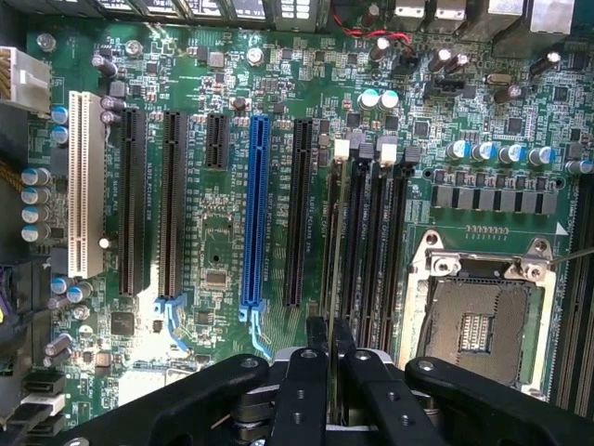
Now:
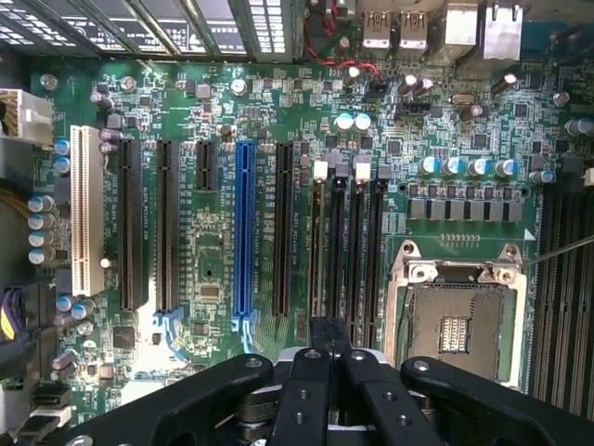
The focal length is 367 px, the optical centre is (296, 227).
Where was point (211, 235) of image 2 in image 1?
[219, 217]
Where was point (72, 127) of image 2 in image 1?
[71, 93]
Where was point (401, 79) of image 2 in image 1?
[432, 54]
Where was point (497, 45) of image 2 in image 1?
[547, 16]
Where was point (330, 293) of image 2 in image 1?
[346, 284]
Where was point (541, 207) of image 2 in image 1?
[576, 200]
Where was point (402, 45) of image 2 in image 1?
[438, 14]
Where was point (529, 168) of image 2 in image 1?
[566, 157]
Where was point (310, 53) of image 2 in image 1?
[335, 21]
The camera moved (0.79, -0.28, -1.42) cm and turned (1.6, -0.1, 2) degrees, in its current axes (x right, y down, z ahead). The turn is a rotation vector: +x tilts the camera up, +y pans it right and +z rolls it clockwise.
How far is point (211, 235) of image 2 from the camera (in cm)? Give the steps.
In image 1: (219, 217)
Lens distortion: small
With the camera's turn undone = (219, 217) rotated by (-1.6, 0.1, -2) degrees = (220, 230)
Disparity in x = 220 - 211 = 9 px, too small to triangulate
Estimated depth ≈ 19.5 cm
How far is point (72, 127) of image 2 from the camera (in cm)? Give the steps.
In image 1: (71, 93)
Lens distortion: small
With the camera's turn undone = (71, 93) rotated by (-1.6, 0.1, -2) degrees = (70, 112)
Disparity in y = 112 - 127 = -15 px
Pixels from centre = 112 - 227 = -115 px
Depth = (focal length · move down - pixels from centre · move ahead) / disparity = (367 · (-0.28) - (-115) · (-1.42)) / (-15) = (-102.76 - 163.3) / (-15) = -266.06 / (-15) = 17.7 cm
